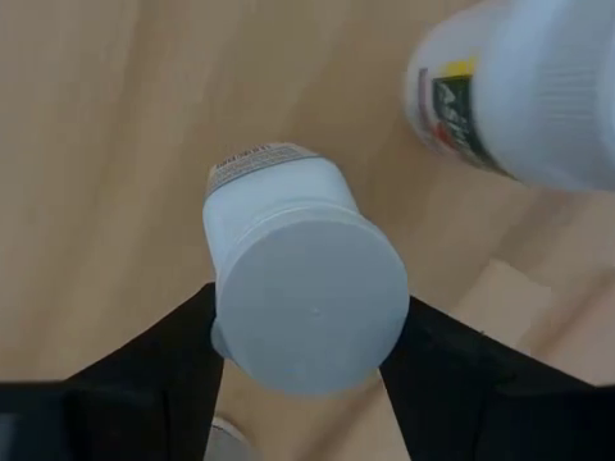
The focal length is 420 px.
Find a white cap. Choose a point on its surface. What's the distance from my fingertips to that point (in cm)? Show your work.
Where the fingertips would meet: at (305, 306), depth ≈ 11.0 cm
White cap: at (310, 287), depth ≈ 8.1 cm
Ahead = object depth - fingertip depth = 8.1 - 11.0 = -2.9 cm
Right of the fingertips ≈ -0.2 cm
Down from the fingertips ≈ -0.9 cm
Total distance = sqrt(ahead^2 + right^2 + down^2) = sqrt((-2.9)^2 + (-0.2)^2 + (-0.9)^2) = 3.0 cm
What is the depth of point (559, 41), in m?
0.070
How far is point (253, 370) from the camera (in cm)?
8.6
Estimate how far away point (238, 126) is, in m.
0.148
